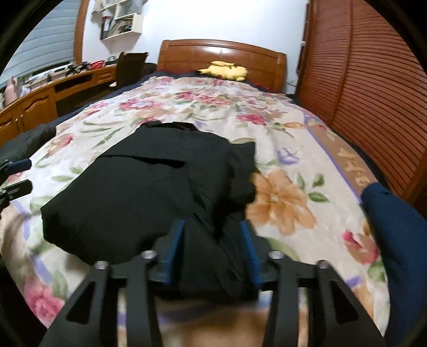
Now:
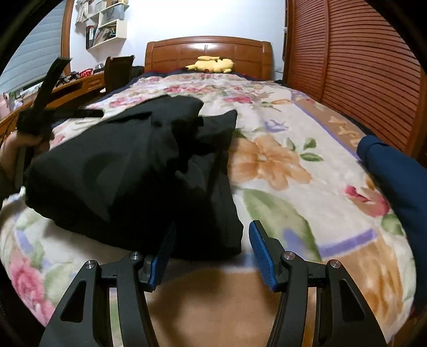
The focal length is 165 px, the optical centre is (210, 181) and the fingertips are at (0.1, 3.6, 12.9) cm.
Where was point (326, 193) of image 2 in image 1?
[327, 240]
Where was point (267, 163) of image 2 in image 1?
[279, 205]
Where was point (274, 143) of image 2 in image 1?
[286, 180]
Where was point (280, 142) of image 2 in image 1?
[292, 179]
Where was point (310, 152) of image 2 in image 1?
[317, 191]
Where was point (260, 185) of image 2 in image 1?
[271, 231]
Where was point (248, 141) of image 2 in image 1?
[262, 177]
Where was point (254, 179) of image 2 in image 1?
[266, 224]
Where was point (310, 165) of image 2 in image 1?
[316, 207]
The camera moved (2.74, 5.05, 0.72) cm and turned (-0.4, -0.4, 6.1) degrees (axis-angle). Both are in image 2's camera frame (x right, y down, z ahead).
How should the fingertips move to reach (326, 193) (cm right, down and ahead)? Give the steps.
Match in image 1: (327, 240)
Lens distortion: too large to triangulate
Estimated depth ≈ 18.1 cm
Right of the camera ≈ 15.6 cm
Down from the camera ≈ 1.7 cm
Offset = (right, down, depth) - fingertips = (15.6, 1.7, 18.1) - (0.1, 3.6, 12.9) = (15.5, -1.9, 5.2) cm
Would the fingertips close on that exact spot? no
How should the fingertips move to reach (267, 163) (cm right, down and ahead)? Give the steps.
Match in image 1: (279, 205)
Lens distortion: too large to triangulate
Estimated depth ≈ 23.0 cm
Right of the camera ≈ 8.3 cm
Down from the camera ≈ -2.6 cm
Offset = (right, down, depth) - fingertips = (8.3, -2.6, 23.0) - (0.1, 3.6, 12.9) = (8.2, -6.2, 10.1) cm
Would the fingertips close on that exact spot? no
